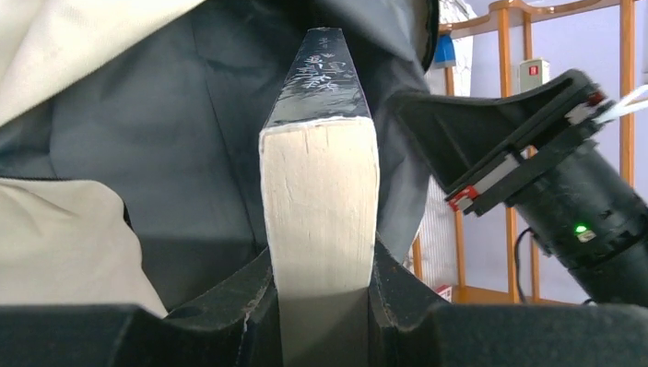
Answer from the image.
the spot at x=365, y=26 depth estimate:
26.9 cm
straight-line distance the spot at x=520, y=100 to the spot at x=275, y=237:
18.8 cm
dist the spot at x=365, y=26 to the spot at x=133, y=98:
17.5 cm
depth at the spot at x=520, y=100:
21.7 cm
dist the spot at x=412, y=262 to the spot at x=524, y=327:
62.2 cm
